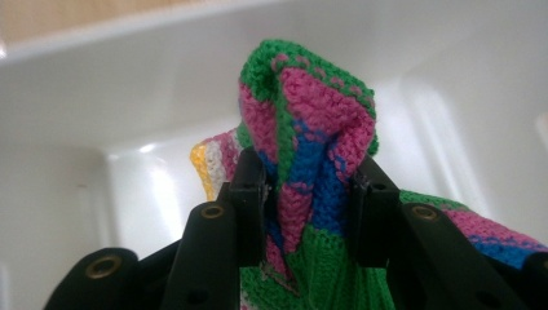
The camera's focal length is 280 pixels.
Operator: How far away from the viewer does pixel (371, 198) sit?
Robot: Pixel (371, 198) sits about 73 mm away.
Operator: I want to know how far the crocheted cloth seen at (304, 97) is from the camera.
Robot: The depth is 75 mm.
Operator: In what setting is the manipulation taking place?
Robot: Inside a white container
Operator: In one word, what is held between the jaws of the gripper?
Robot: Cloth
Operator: From this vantage point, how far off is pixel (224, 49)?
Robot: Depth: 130 mm.
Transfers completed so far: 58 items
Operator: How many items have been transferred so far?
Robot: 58 items
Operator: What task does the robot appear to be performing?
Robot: The gripper appears to be picking up or placing a multicoloured knitted cloth in a white container.
Operator: Quick one: how much further out is pixel (65, 120) than pixel (96, 62)?
Robot: Roughly 27 mm farther from the camera.
